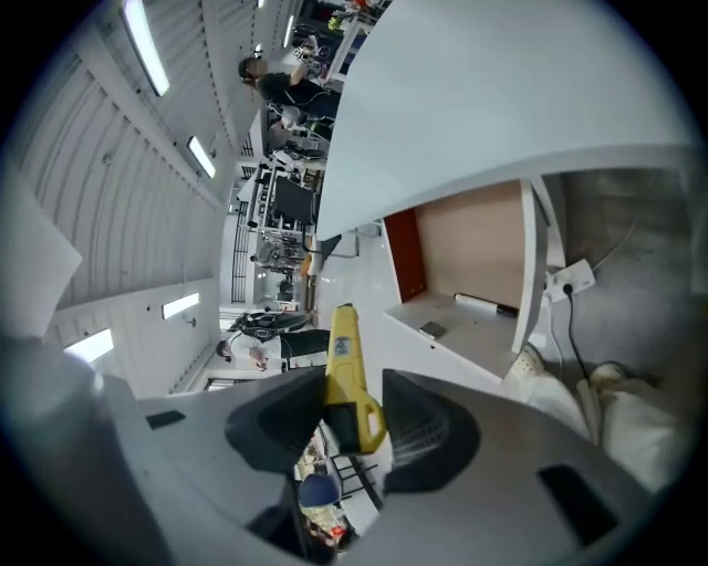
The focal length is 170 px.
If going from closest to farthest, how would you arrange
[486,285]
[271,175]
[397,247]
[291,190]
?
[486,285] → [397,247] → [291,190] → [271,175]

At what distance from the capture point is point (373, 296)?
1561mm

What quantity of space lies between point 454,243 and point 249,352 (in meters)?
2.15

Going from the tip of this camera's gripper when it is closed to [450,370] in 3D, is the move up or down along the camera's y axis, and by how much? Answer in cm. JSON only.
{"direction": "down", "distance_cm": 40.0}

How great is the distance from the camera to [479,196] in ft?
0.81

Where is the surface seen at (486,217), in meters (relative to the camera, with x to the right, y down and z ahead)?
(0.242, -0.129, 0.251)

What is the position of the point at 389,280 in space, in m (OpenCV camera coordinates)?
(0.279, -0.050, 1.341)

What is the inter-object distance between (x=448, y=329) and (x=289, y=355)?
2.08 m

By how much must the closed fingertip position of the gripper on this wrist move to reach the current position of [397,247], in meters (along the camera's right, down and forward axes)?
(0.109, -0.149, 0.288)

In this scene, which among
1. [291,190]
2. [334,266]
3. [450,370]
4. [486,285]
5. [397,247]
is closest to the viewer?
[486,285]

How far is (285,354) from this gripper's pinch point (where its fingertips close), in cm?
214.4

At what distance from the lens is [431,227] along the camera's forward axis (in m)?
0.37

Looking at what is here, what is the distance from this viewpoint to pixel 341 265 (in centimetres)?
243.7

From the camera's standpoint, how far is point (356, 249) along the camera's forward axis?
191.9cm

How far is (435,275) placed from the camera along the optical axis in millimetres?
417

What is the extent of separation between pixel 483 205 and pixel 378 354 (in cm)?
140.1

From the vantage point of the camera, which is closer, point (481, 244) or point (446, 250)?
point (481, 244)

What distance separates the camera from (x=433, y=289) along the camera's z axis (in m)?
0.44

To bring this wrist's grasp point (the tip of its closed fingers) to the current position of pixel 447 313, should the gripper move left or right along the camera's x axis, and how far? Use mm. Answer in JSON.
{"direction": "right", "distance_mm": 206}

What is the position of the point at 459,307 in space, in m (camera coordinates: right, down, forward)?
(0.231, 0.048, 0.337)

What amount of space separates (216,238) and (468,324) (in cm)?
518.6

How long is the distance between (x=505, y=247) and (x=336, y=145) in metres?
0.38

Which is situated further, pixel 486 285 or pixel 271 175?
pixel 271 175

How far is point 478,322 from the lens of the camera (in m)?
0.28

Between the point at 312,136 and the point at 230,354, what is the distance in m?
5.23

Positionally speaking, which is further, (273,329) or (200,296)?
(200,296)

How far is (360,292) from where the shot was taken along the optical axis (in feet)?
5.98
